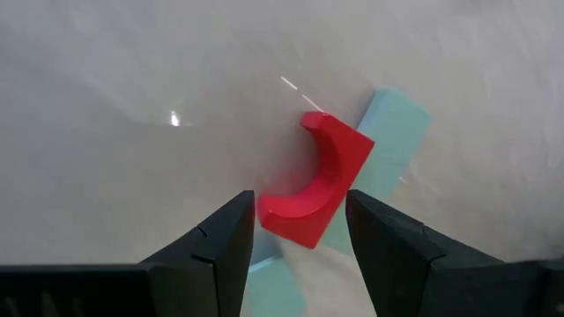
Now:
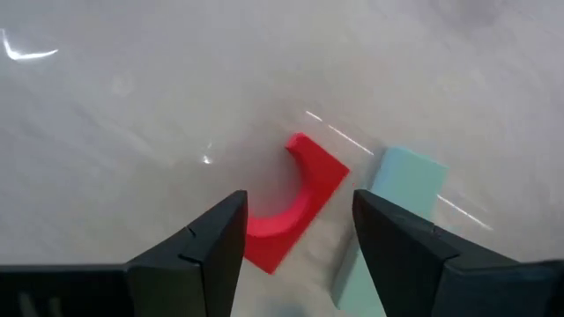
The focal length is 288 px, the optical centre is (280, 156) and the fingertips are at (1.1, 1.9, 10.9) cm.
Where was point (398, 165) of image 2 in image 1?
[388, 110]
